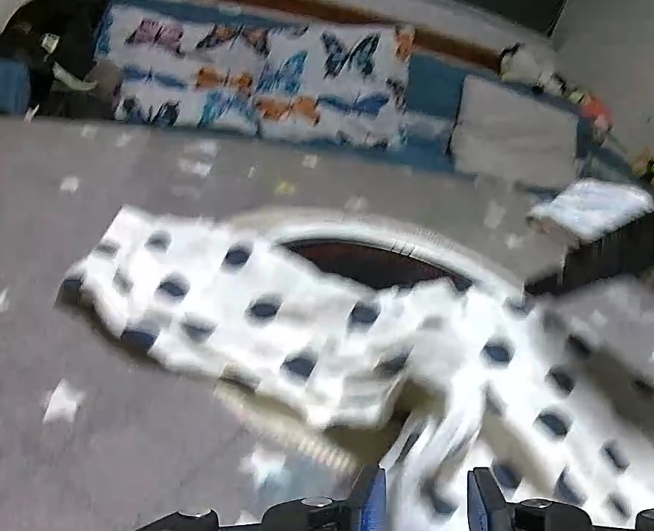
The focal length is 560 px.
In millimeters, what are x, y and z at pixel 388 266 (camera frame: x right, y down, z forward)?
(53, 1, 480)

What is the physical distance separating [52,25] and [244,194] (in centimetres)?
155.5

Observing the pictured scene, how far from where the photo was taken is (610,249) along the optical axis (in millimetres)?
314

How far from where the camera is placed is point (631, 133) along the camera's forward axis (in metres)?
2.348

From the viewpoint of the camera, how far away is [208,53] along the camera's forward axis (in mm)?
1800

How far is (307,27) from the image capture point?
1.905 m

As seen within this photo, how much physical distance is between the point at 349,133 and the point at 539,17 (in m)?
1.795

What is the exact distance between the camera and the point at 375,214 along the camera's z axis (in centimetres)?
57.5

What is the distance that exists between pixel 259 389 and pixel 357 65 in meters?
1.856

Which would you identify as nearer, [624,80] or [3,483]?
[3,483]

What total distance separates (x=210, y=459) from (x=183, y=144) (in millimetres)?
448

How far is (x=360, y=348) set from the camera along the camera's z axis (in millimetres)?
333

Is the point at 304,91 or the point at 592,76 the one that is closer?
the point at 304,91

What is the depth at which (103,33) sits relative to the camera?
5.551 feet

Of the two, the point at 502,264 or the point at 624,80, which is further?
the point at 624,80

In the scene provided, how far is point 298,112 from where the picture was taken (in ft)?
6.250

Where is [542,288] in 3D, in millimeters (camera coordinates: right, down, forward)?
(142, 13, 348)

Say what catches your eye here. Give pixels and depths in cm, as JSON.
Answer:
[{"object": "polka-dot garment", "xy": [349, 335], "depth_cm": 34.4}]
